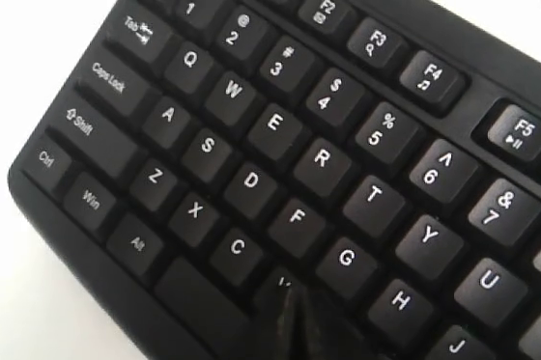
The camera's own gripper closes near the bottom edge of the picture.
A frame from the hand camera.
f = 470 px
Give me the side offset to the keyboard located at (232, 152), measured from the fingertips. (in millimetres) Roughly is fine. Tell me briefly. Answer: I'd say 20 millimetres left.
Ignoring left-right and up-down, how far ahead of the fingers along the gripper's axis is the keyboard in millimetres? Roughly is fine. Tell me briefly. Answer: The keyboard: 47 millimetres.
